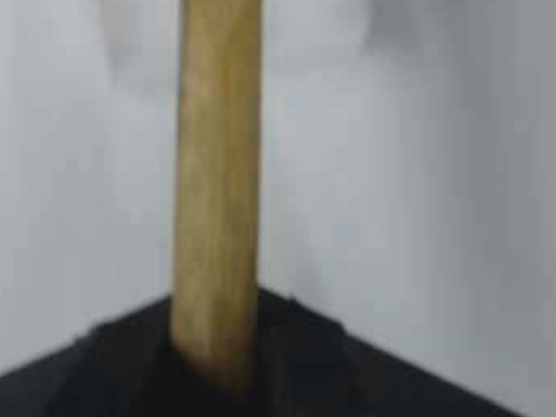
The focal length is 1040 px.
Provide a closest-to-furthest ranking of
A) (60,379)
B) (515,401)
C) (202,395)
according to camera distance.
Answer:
1. (60,379)
2. (202,395)
3. (515,401)

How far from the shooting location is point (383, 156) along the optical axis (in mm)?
237

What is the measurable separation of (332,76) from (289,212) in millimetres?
35

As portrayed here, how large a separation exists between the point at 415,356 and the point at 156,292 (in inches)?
2.27

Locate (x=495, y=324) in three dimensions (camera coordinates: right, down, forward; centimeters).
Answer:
(4.7, 2.5, 22.8)

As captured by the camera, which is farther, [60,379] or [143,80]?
[143,80]

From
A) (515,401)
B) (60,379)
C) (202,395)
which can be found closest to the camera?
(60,379)

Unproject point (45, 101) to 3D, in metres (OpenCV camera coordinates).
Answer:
(-0.053, -0.024, 0.236)

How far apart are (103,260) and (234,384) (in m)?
0.105

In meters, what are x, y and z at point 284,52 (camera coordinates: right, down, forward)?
(0.001, -0.034, 0.228)

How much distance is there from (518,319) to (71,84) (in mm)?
113

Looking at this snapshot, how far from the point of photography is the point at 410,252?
0.232m

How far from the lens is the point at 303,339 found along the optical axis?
11.4cm

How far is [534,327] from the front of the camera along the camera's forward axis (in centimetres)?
22.9

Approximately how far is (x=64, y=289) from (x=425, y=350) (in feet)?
0.259

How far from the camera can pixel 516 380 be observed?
22.5 centimetres

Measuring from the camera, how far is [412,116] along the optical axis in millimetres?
240

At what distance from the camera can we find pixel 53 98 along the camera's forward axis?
237 millimetres

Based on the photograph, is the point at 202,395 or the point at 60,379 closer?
the point at 60,379

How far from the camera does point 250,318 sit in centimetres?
13.0

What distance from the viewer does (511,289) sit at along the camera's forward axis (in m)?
0.231
